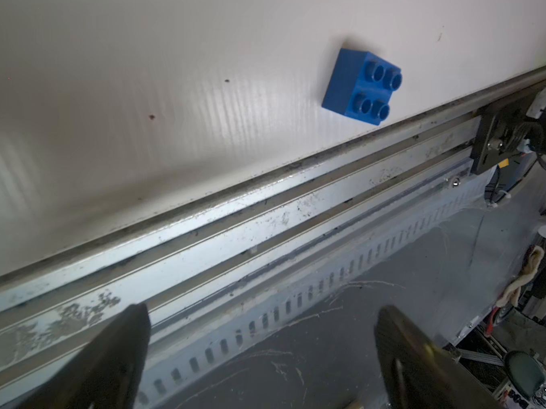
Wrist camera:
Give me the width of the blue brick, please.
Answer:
3.5 centimeters
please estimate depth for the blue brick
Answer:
14.0 centimeters
